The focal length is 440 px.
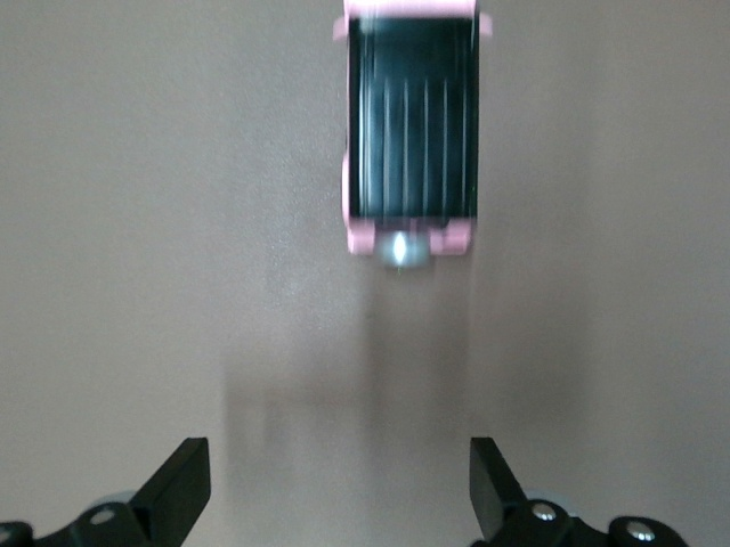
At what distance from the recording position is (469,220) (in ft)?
0.479

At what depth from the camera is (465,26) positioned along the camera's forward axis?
0.140 meters

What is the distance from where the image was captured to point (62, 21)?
0.182 metres

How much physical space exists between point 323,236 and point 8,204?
0.135 m

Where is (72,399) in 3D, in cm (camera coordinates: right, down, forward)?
(-13.0, 5.3, 19.2)

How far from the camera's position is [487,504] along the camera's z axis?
125mm

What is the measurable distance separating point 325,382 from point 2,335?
143 mm

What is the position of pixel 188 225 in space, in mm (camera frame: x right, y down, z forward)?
(-76, -23, 187)

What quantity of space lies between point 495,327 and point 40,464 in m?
0.209

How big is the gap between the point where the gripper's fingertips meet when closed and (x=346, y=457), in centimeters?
2.9

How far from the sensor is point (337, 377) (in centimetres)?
18.8

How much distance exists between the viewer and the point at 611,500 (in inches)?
7.43

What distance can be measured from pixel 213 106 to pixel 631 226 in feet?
0.592

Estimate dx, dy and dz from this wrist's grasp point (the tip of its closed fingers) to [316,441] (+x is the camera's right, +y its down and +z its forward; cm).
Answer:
(-1.2, 0.8, 2.5)

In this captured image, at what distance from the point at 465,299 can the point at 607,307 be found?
0.060 metres

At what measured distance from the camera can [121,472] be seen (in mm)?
194

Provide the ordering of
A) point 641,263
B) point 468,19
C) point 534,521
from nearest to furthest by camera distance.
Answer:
point 534,521 < point 468,19 < point 641,263

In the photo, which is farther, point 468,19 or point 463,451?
point 463,451

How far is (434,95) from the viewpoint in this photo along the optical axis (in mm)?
141

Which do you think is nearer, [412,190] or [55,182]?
[412,190]

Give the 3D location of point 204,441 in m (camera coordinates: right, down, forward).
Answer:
(-0.055, 0.055, 0.148)

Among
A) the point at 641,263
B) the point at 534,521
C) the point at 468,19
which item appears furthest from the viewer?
the point at 641,263

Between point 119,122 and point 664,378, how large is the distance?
255 mm

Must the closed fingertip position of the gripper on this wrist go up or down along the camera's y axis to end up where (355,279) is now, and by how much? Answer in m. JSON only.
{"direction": "up", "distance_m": 0.062}

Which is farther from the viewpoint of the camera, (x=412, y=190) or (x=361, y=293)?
(x=361, y=293)

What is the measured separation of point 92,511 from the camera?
0.341 ft

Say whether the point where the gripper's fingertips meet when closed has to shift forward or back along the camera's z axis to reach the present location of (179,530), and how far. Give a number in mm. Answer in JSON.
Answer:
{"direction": "back", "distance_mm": 37}
